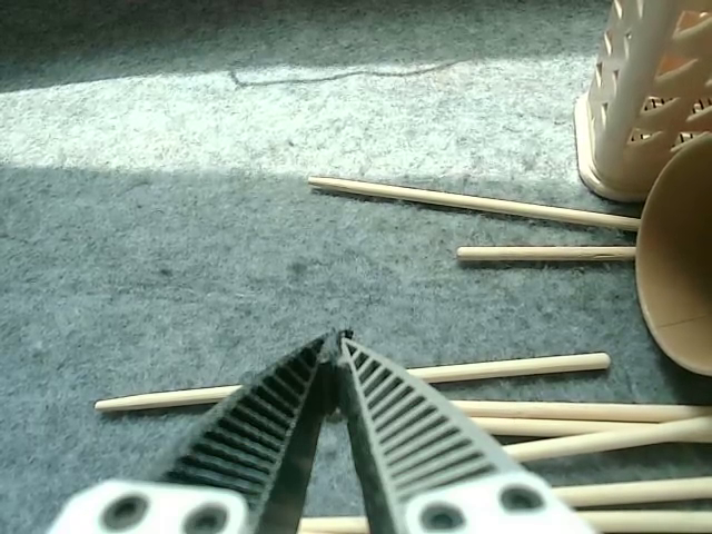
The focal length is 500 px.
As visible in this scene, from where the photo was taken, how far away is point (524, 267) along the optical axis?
206mm

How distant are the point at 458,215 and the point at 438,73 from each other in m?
0.102

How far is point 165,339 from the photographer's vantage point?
212 mm

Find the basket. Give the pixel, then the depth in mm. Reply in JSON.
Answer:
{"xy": [656, 90], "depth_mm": 174}

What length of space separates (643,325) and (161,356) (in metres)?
0.187

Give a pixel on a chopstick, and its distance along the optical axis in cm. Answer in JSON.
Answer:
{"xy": [467, 200], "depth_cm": 22.3}

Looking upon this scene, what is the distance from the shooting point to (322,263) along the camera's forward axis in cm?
22.2

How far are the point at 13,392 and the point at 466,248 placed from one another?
19.7 cm

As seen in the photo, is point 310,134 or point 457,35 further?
point 457,35

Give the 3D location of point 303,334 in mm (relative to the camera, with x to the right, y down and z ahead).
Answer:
(-21, 28, 203)

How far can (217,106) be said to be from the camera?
29.6 cm

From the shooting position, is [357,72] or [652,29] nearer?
[652,29]

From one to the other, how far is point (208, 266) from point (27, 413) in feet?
0.301

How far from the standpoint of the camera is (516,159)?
239mm

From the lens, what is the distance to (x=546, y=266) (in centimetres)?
20.5

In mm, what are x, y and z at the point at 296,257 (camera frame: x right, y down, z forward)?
(-26, -4, 226)

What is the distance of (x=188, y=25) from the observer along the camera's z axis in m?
0.350

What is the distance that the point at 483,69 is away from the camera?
11.00 inches

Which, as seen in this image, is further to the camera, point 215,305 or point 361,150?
point 361,150
